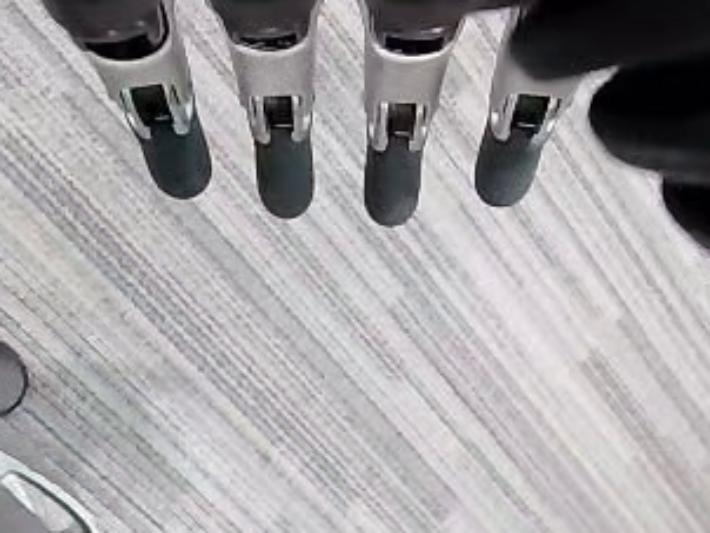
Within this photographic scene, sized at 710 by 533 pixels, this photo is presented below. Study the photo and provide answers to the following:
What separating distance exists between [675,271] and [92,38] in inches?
31.50

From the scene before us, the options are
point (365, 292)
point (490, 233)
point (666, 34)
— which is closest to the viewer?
point (666, 34)

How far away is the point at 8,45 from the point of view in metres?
0.553

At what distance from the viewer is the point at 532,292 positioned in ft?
2.379

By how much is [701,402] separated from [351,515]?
452 millimetres

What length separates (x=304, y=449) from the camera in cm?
61.7

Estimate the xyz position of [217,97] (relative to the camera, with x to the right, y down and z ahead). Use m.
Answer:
(-0.112, -0.135, 0.614)

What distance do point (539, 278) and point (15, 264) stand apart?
48.0 cm

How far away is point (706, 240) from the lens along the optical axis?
0.080 metres

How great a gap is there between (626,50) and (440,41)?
63mm

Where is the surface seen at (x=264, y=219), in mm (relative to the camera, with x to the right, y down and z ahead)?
(-76, -38, 620)

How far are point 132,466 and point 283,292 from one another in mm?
191

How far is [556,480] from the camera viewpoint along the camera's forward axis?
0.720 m

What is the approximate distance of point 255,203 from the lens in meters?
0.617

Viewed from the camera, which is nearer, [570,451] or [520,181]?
[520,181]

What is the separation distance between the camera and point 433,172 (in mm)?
691

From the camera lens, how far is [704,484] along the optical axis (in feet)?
2.640

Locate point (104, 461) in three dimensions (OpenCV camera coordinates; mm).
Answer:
(-198, 155, 550)

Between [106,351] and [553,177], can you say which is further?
[553,177]

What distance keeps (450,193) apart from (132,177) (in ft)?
0.949

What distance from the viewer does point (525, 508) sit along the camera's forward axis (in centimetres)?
70.2

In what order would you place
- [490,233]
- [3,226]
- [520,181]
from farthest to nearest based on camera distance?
[490,233], [3,226], [520,181]

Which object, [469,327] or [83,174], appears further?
[469,327]
